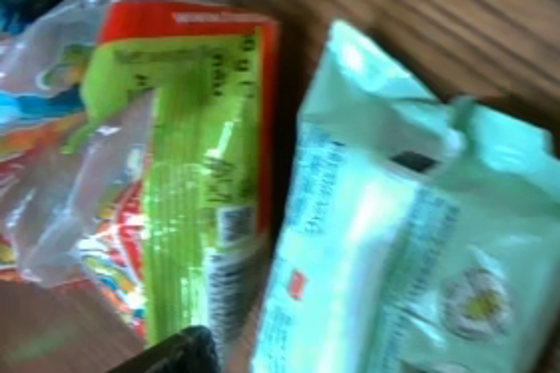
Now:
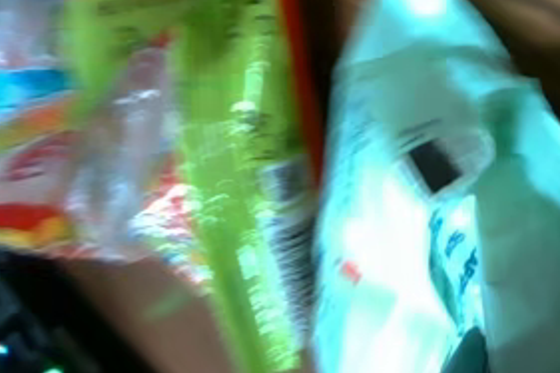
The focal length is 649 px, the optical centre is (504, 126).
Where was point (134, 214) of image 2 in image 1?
[78, 238]
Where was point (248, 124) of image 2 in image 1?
[212, 170]
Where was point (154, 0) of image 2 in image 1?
[165, 57]
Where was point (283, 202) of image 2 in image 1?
[228, 242]
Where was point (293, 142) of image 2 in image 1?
[248, 191]
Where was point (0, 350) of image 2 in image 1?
out of view
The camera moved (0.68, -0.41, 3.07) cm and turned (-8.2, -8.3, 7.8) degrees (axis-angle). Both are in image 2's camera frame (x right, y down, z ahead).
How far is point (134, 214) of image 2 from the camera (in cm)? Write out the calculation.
In image 1: (78, 238)
Lens distortion: small
Corrected for the turn = (78, 238) rotated by (8.2, 8.3, -7.8) degrees = (219, 185)
Shift in x = 219 − 134 = 85 px
Pixels from centre = 219 − 504 = -285 px
Depth = (focal length × move right − pixels from centre × move ahead) ÷ shift = (649 × 0.68 − (-285) × 3.07) ÷ 85 = (441.32 − (-874.95)) ÷ 85 = 1316.27 ÷ 85 = 15.5 cm
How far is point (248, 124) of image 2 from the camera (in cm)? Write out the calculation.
In image 1: (212, 170)
Lens distortion: small
Corrected for the turn = (212, 170) rotated by (8.2, 8.3, -7.8) degrees = (321, 108)
Shift in x = 321 − 248 = 73 px
Pixels from centre = 321 − 504 = -183 px
Depth = (focal length × move right − pixels from centre × move ahead) ÷ shift = (649 × 0.68 − (-183) × 3.07) ÷ 73 = (441.32 − (-561.81)) ÷ 73 = 1003.13 ÷ 73 = 13.7 cm
